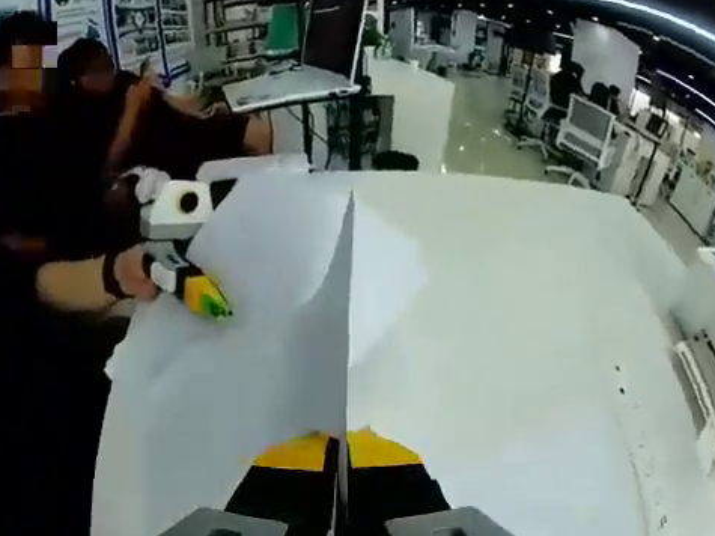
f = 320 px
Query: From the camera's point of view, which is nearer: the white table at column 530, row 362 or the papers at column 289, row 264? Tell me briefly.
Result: It looks like the papers is nearer.
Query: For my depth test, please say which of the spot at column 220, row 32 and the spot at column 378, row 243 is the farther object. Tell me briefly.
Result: It's the spot at column 220, row 32.
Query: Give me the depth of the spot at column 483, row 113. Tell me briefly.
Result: That's 410.5 centimeters.
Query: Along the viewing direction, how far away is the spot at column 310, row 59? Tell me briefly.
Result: Close to 73.0 centimeters.
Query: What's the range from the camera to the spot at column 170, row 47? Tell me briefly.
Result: Close to 240.7 centimeters.
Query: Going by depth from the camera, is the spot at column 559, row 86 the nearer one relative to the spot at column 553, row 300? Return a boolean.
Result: false
